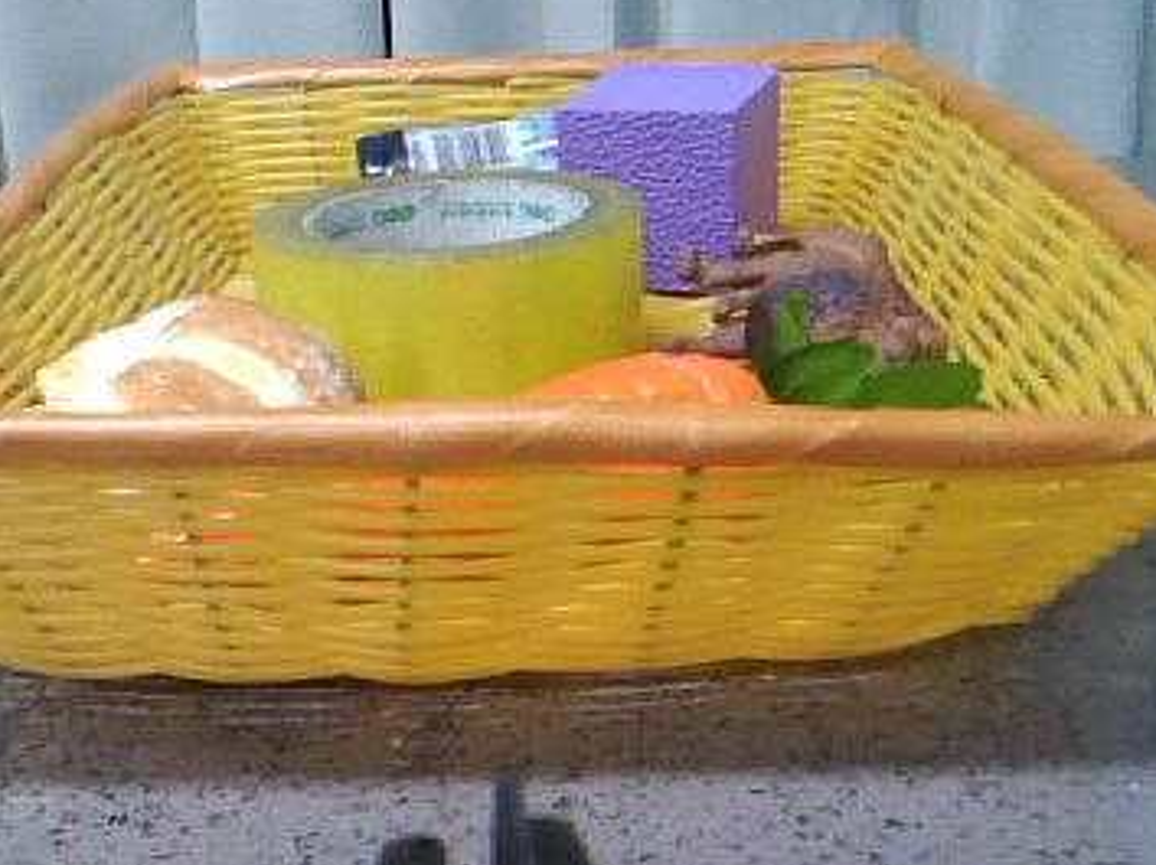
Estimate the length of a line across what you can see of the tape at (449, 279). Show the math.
True span ≈ 10.4 cm
Opposite edges: (258, 293), (643, 274)
Span in pixels = √((643 − 258)² + (293 − 274)²) = 385 px
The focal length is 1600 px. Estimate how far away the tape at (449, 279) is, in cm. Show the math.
Distance from the camera = focal length × true span / span in pixels = 1600 × 10.4 / 385 = 43.2 cm
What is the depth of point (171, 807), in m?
0.292
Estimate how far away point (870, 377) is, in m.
0.342
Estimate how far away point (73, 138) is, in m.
0.527
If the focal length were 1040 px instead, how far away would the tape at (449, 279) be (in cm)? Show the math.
Distance from the camera = focal length × true span / span in pixels = 1040 × 10.4 / 385 = 28.1 cm
